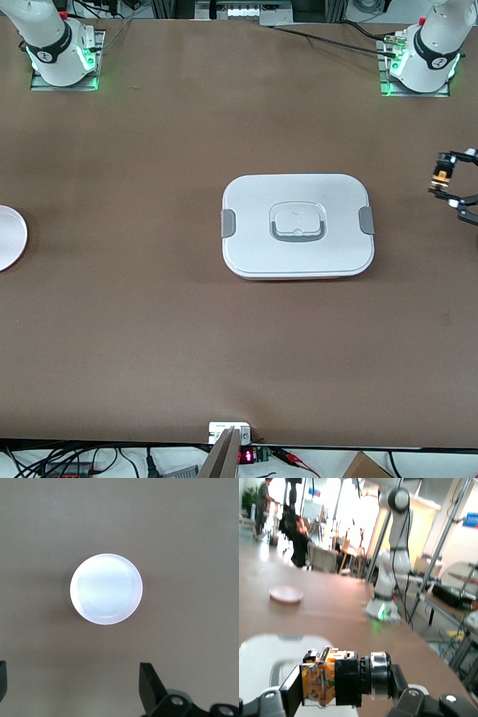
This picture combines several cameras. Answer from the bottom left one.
lateral gap to the pink plate near 106,590 ... 58 millimeters right
the pink plate near 106,590 depth estimate ... 594 millimeters
